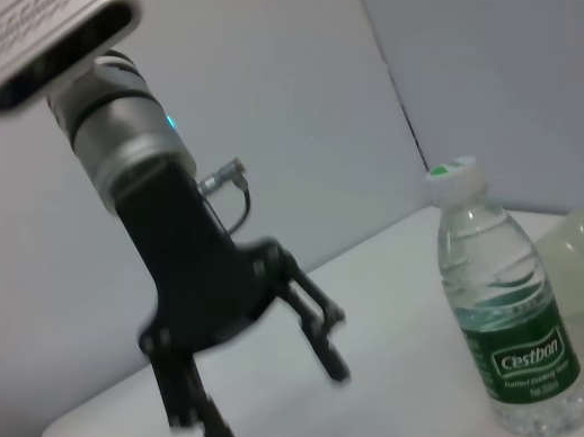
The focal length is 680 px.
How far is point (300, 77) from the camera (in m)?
0.874
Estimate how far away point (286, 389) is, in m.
0.634
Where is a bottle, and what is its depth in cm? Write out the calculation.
Position in the image: (496, 286)
Endpoints: (446, 164), (558, 434)
Span in pixels = sqrt((558 - 446)^2 + (434 - 164)^2) = 292 px
Real span ≈ 17.7 cm
Depth = focal length * real span / span in pixels = 680 * 17.7 / 292 = 41.2 cm
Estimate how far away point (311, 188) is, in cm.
90.6
